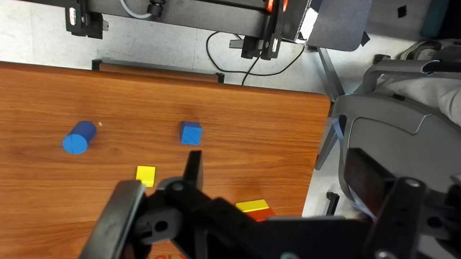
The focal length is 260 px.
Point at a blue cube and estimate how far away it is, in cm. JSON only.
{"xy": [191, 128], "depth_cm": 42.3}
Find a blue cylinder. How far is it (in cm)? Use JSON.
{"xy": [76, 142], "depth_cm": 35.6}
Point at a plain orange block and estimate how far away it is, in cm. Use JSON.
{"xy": [266, 211], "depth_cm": 51.2}
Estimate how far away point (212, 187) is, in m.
0.507
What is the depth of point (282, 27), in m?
0.439
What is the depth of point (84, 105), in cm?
40.1
